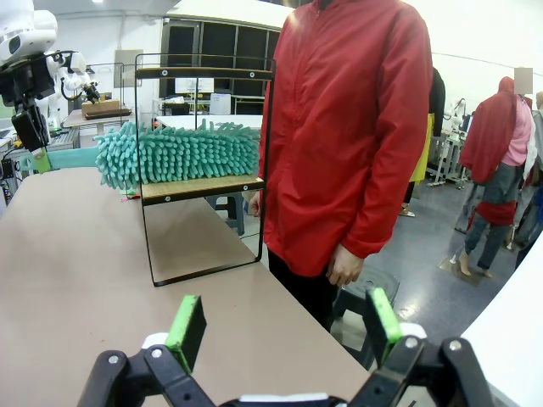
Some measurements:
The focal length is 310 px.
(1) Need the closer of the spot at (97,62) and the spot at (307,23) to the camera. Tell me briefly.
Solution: Should be the spot at (307,23).
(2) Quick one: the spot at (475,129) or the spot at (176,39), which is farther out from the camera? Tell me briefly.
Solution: The spot at (176,39) is the more distant one.
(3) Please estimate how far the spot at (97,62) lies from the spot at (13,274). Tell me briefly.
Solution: 620.0 cm
